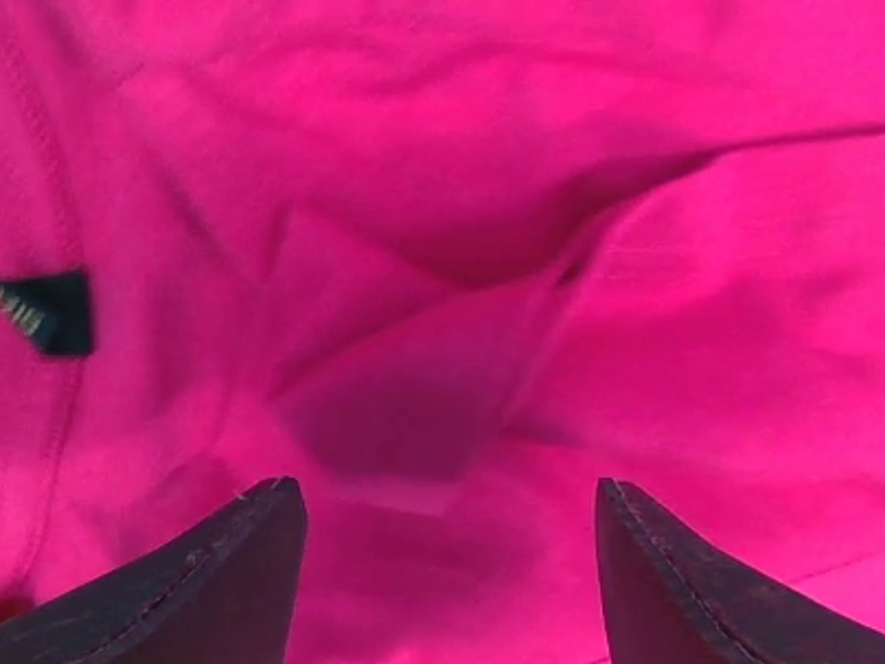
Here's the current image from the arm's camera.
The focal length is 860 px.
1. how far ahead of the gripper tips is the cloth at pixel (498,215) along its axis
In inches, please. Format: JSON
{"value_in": 2.1}
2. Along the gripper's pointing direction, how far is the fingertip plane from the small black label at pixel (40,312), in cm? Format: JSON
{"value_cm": 3.3}
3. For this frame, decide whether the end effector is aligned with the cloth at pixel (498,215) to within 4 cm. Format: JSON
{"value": true}
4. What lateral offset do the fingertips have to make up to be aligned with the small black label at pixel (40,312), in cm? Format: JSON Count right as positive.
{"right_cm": -7.7}
